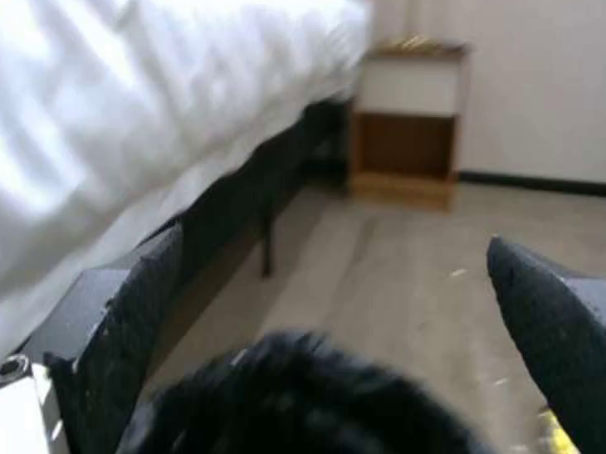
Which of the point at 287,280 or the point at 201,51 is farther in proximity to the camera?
the point at 287,280

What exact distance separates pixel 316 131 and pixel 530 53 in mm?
1025

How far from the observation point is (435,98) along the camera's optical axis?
1.487m

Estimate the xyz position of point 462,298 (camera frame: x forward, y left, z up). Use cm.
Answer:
(105.0, -41.7, -14.0)

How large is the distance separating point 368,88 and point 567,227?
82.2cm

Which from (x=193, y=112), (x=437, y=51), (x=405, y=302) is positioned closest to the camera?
(x=193, y=112)

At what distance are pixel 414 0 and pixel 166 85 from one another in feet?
5.253

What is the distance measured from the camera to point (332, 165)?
2064 mm

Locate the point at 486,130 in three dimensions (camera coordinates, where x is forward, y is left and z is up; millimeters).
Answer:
(1820, -823, 323)

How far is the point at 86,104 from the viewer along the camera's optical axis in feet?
1.218

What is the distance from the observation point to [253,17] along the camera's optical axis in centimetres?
69.5

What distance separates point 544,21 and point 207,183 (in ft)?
5.489

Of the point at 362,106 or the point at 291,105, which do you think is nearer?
the point at 291,105

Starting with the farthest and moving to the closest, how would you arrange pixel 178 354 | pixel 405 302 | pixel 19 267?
pixel 405 302 > pixel 178 354 > pixel 19 267

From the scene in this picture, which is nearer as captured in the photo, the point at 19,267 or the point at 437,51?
the point at 19,267

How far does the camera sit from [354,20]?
1.319 m

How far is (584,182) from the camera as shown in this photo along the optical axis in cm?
175.0

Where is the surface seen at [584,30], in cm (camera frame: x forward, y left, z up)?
(164.3, -113.4, 59.5)

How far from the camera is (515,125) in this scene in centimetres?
178.3

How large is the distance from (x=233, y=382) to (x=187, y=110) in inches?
10.89

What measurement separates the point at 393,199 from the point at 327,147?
51.4 cm

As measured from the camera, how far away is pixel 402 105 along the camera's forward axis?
5.009 ft

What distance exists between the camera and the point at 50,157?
13.11 inches
